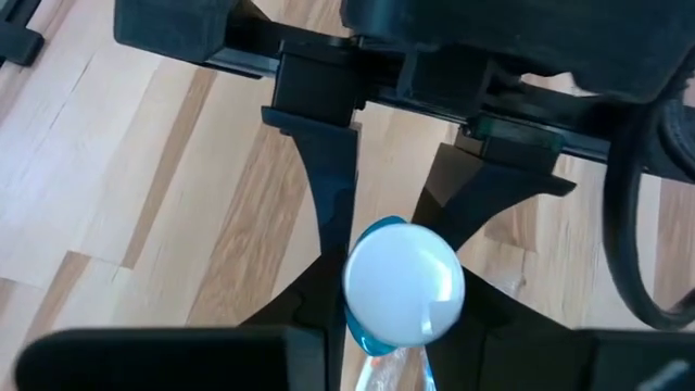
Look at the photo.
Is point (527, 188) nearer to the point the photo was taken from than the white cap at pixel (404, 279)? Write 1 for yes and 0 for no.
0

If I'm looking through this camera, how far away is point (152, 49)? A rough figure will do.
about 4 in

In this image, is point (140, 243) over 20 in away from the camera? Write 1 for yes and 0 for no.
0

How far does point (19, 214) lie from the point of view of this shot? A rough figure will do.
about 9 in

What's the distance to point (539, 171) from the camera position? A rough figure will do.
about 4 in

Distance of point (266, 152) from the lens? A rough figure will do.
about 10 in

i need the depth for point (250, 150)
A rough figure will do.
about 10 in

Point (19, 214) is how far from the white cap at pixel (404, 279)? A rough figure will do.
about 11 in

